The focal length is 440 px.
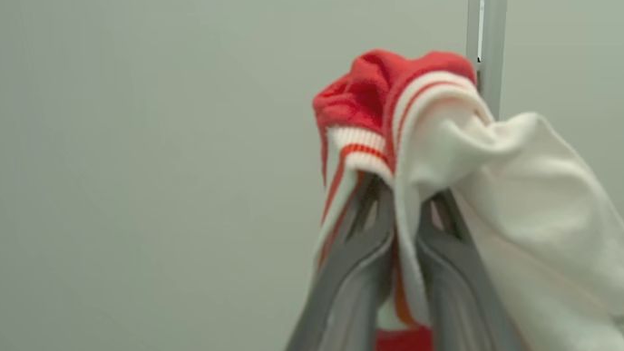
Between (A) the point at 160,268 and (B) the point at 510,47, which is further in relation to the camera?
(B) the point at 510,47

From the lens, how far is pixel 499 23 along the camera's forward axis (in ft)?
2.35

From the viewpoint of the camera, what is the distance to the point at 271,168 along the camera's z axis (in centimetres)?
61.9

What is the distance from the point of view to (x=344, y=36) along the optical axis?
0.61 meters

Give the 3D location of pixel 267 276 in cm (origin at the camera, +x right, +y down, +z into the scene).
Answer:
(-6.2, 14.4, 64.8)

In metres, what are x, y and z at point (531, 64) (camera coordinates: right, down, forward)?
(0.410, -0.210, 0.770)

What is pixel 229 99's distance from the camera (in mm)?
574

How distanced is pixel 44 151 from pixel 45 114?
40 mm

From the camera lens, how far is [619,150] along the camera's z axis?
35.81 inches

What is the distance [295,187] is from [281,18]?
8.86 inches

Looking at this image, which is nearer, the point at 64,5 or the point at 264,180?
the point at 64,5

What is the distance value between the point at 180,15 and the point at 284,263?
13.77 inches

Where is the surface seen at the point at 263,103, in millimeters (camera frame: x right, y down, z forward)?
(-60, -93, 591)

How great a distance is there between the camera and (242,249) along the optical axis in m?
0.63

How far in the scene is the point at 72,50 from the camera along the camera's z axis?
1.657 feet

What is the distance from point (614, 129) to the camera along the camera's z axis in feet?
2.92

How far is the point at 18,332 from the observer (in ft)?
1.81

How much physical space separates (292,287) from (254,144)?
0.22 m

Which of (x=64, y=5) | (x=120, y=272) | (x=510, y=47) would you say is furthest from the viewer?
(x=510, y=47)

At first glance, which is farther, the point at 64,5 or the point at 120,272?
the point at 120,272

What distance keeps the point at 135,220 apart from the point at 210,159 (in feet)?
0.38

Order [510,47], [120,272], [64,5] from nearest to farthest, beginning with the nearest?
[64,5]
[120,272]
[510,47]

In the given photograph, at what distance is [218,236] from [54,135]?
0.710ft
